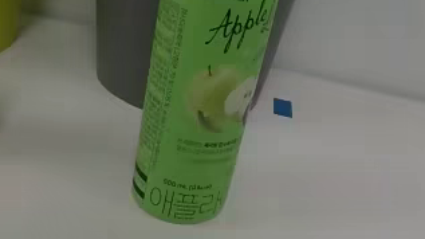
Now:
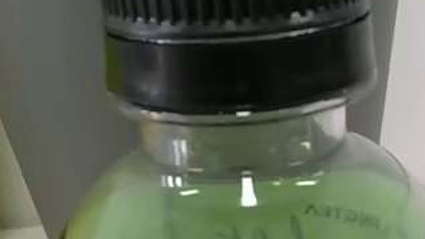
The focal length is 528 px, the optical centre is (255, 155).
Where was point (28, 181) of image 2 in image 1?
out of view
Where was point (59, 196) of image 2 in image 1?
out of view
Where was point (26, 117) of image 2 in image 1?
out of view
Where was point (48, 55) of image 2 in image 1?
out of view
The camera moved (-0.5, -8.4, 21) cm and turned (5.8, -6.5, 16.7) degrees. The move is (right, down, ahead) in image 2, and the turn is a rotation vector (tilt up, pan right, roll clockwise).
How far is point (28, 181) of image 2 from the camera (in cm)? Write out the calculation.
Match in image 1: out of view, so can't triangulate
Depth by eye ≈ 22.6 cm
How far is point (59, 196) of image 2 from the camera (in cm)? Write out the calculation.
Match in image 1: out of view, so can't triangulate
Depth by eye ≈ 20.8 cm
